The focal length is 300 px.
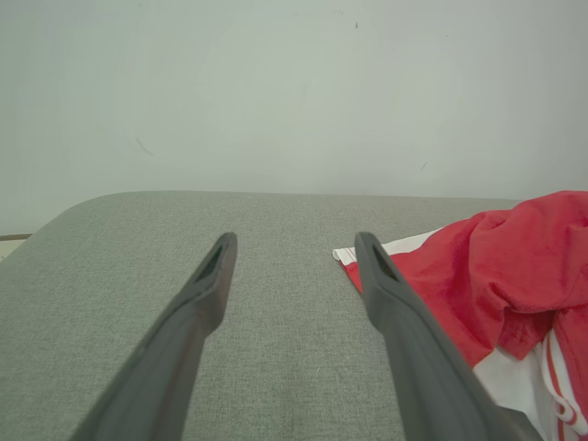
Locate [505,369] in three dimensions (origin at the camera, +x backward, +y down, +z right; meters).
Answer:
(-0.209, 0.105, 0.149)

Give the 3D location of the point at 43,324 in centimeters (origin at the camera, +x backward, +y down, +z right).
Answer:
(-22.9, 8.3, -19.8)

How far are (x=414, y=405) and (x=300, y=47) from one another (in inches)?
21.19

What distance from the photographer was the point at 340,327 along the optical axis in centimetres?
23.3

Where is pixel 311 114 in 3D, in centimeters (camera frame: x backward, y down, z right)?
(-54.1, -19.5, 3.1)

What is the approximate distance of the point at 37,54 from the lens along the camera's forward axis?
468 mm

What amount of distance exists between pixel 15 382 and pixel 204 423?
0.437ft

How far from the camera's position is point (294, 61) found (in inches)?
19.59

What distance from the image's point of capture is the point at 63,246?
0.321 metres

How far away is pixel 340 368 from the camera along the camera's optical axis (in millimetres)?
207

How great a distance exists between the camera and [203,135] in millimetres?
550

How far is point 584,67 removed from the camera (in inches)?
20.53

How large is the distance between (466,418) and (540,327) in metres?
0.210

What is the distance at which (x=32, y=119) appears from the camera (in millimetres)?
518

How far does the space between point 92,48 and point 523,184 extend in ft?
2.851

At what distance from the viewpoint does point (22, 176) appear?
1.865ft

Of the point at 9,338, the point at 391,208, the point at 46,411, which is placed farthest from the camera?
the point at 391,208

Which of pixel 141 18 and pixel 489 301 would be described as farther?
pixel 141 18

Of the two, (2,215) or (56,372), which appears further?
(2,215)

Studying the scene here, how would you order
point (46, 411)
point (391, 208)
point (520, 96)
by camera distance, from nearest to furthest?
1. point (46, 411)
2. point (391, 208)
3. point (520, 96)

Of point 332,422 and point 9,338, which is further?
point 9,338

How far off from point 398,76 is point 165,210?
446 millimetres

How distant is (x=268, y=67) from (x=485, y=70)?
0.387m
